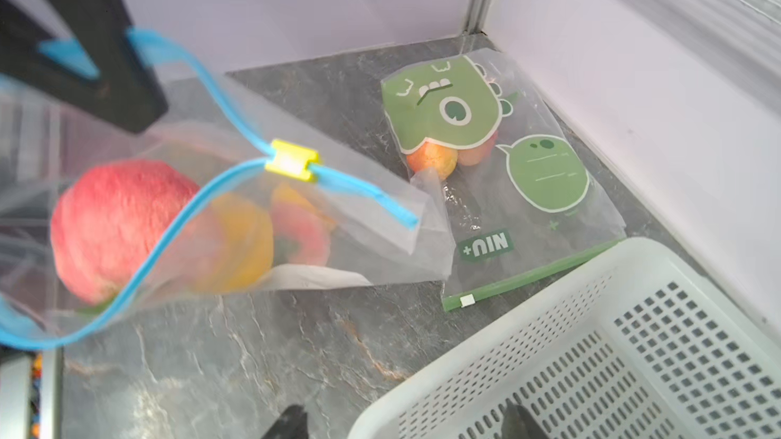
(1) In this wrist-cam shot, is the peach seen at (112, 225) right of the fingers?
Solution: no
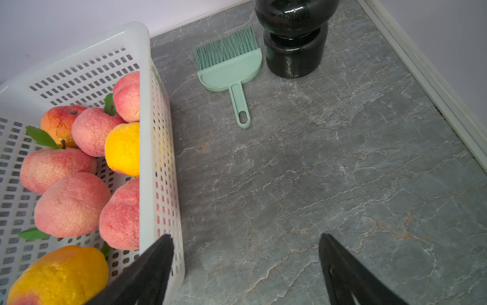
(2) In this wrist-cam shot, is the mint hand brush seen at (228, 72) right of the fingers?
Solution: no
